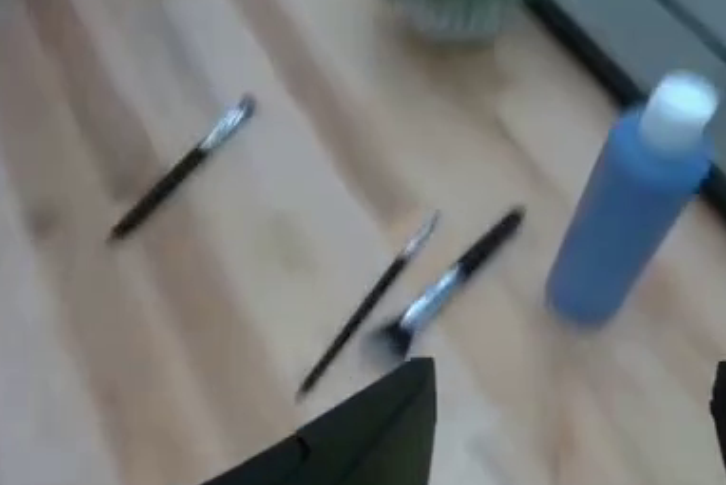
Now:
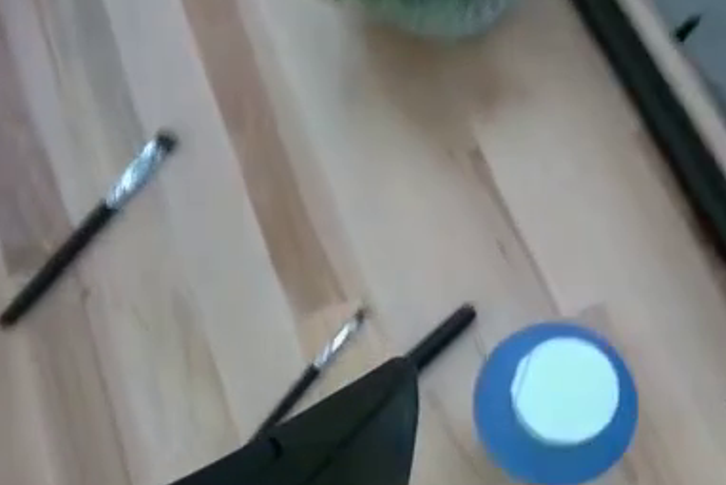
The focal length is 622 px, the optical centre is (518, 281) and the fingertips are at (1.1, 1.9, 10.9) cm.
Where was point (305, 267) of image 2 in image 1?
[380, 189]
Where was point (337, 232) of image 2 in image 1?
[399, 168]
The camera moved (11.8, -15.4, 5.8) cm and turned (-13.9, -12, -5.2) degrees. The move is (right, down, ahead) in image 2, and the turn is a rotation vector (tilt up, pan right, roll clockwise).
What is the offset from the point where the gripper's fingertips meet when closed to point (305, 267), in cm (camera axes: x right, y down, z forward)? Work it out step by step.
Match in image 1: (380, 189)
Lens distortion: small
Without the rotation = (380, 189) rotated by (13.9, 12, 5.2) degrees = (524, 23)
Parallax in y = 23 - 267 = -244 px
Pixels from centre = 23 - 281 = -258 px
Depth = (focal length * move down - pixels from centre * move ahead) / parallax = (622 * (-15.4) - (-258) * 5.8) / (-244) = (-9578.8 - (-1496.4)) / (-244) = -8082.4 / (-244) = 33.1 cm
Right of the camera = (x - centre x) * depth / focal length = (305 - 518) * 33.1 / 622 = -11.3 cm
Down from the camera = (y - centre y) * depth / focal length = (267 - 281) * 33.1 / 622 = -0.7 cm
Offset = (right, down, depth) - fingertips = (-11.3, -0.7, 33.1) - (1.1, 1.9, 10.9) = (-12.4, -2.6, 22.2) cm
Would the fingertips close on that exact spot? no
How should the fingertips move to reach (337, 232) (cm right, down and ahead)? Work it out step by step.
Match in image 1: (399, 168)
Lens distortion: small
Without the rotation = (399, 168) rotated by (13.9, 12, 5.2) degrees = (546, -1)
Parallax in y = -1 - 232 = -233 px
Pixels from centre = -1 - 281 = -282 px
Depth = (focal length * move down - pixels from centre * move ahead) / parallax = (622 * (-15.4) - (-282) * 5.8) / (-233) = (-9578.8 - (-1635.6)) / (-233) = -7943.2 / (-233) = 34.1 cm
Right of the camera = (x - centre x) * depth / focal length = (337 - 518) * 34.1 / 622 = -9.9 cm
Down from the camera = (y - centre y) * depth / focal length = (232 - 281) * 34.1 / 622 = -2.7 cm
Offset = (right, down, depth) - fingertips = (-9.9, -2.7, 34.1) - (1.1, 1.9, 10.9) = (-11.0, -4.6, 23.2) cm
Would the fingertips close on that exact spot? no
